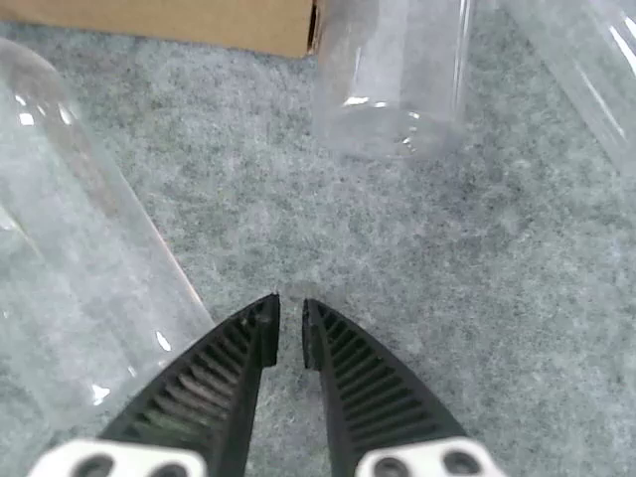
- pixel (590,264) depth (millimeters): 145
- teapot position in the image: No teapot in view.
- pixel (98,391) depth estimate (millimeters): 130
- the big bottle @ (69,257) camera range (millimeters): 133
